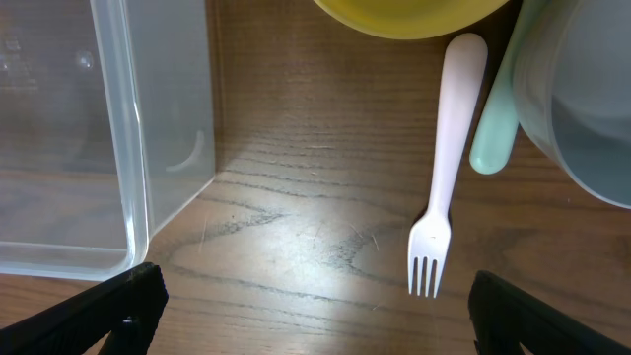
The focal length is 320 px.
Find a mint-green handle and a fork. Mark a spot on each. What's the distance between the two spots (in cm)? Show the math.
Mint-green handle: at (494, 139), depth ~ 17.9 cm
Fork: at (465, 54), depth ~ 16.9 cm
Difference in the image plane ~ 4.9 cm
Depth difference = 17.9 - 16.9 = 1.0 cm
Total distance = sqrt(difference in the image plane**2 + depth difference**2) = sqrt(4.9**2 + 1.0**2) = 5.0 cm
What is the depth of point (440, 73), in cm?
18.1
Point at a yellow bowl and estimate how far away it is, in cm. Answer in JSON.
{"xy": [455, 18], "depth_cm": 13.5}
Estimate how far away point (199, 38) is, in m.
0.194
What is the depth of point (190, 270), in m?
0.246
